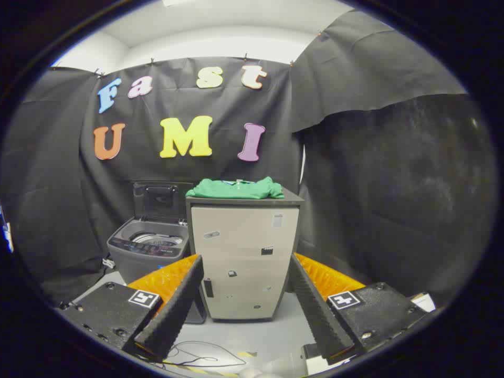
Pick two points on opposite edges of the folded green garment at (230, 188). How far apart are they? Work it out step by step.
Real size: about 33.1 cm
Opposite edges: (188, 190), (281, 187)
Size in pixels = sqrt((281 - 188)^2 + (190 - 187)^2) = 93 px
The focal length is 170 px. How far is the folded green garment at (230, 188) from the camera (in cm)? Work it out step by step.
Distance = focal length * real size / size in pixels = 170 * 33.1 / 93 = 60.5 cm
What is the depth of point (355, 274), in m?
0.587
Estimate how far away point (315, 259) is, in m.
0.969
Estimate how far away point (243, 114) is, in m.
1.046
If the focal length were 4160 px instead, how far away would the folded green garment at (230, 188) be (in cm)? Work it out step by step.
Distance = focal length * real size / size in pixels = 4160 * 33.1 / 93 = 1480.6 cm
